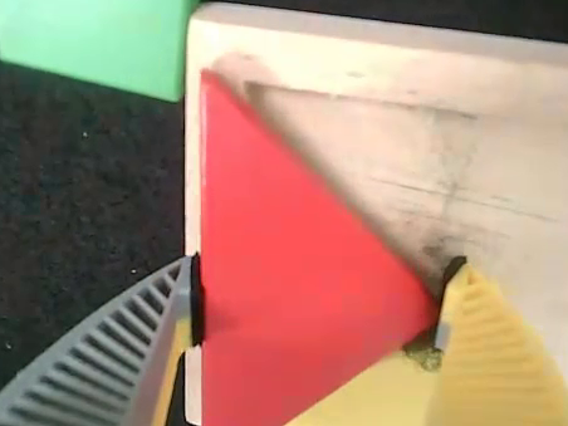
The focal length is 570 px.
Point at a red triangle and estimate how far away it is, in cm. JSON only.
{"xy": [309, 300], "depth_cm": 11.4}
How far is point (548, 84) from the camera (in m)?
0.091
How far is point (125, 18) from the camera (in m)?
0.098
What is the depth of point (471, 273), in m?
0.115
